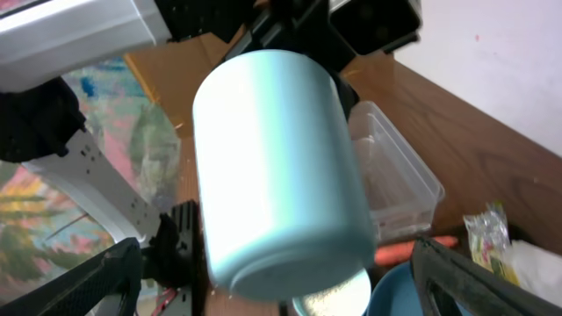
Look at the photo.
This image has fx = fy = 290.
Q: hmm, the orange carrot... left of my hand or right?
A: right
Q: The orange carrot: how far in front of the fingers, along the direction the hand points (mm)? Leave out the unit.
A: 283
